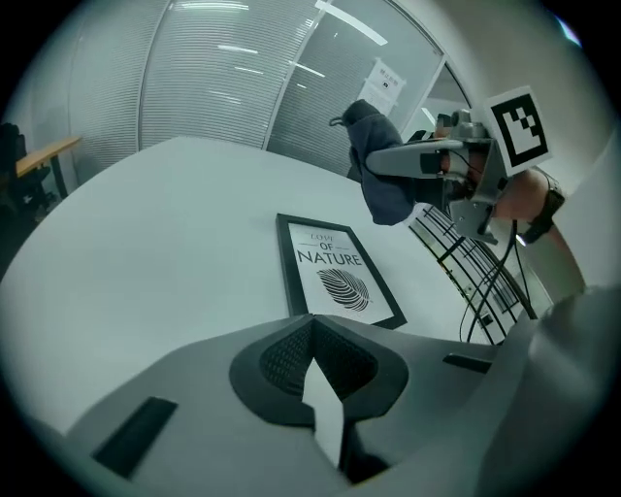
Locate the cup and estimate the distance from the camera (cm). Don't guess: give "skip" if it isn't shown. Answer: skip
Which is nearer to us in this shot, pixel x=342, y=368 or the cloth? Don't guess: give "skip" if it isn't shown. Answer: pixel x=342, y=368
Verify: pixel x=409, y=268 has smaller depth from the camera than pixel x=331, y=306. Yes or no? Answer: no
Relative to the camera, is pixel x=312, y=210 farther off than pixel x=293, y=240? Yes or no? Answer: yes
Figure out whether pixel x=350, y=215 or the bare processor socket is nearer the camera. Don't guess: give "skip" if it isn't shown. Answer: skip
